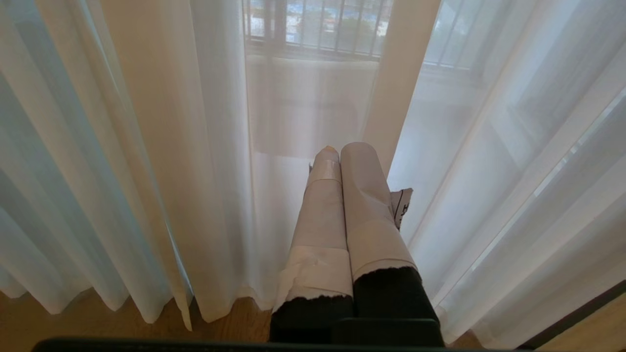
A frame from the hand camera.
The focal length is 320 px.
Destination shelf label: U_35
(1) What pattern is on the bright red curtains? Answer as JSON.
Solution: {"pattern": null, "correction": "The curtains are white and sheer, not bright red."}
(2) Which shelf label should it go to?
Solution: It should go to the shelf labelled U_35.
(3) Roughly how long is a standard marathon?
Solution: About 42.2 kilometres
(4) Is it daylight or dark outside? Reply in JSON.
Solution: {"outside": "daylight"}
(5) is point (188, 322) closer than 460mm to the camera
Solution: Nope.
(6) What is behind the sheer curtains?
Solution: A window with vertical bars is behind the sheer curtains.
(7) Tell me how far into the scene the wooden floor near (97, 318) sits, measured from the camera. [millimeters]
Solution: About 1022mm.
